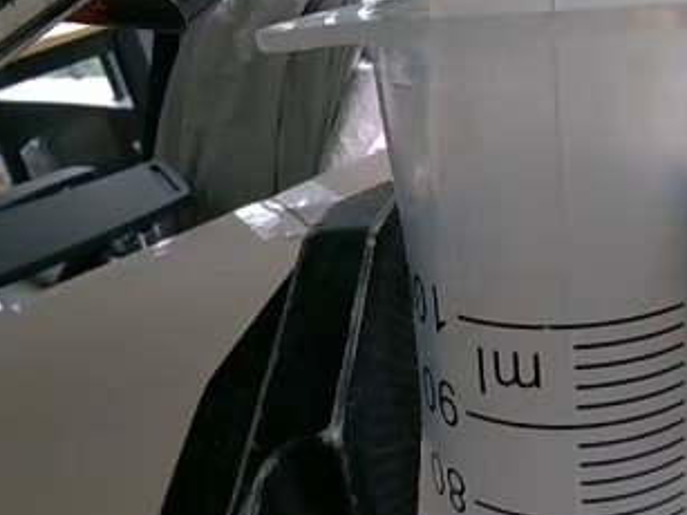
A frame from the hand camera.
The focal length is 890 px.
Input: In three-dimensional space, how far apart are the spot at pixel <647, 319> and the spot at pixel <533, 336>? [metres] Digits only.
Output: 0.011
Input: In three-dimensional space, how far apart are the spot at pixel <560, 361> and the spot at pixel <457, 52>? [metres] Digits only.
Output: 0.030
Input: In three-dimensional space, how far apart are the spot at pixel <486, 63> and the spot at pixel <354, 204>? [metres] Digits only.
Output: 0.025
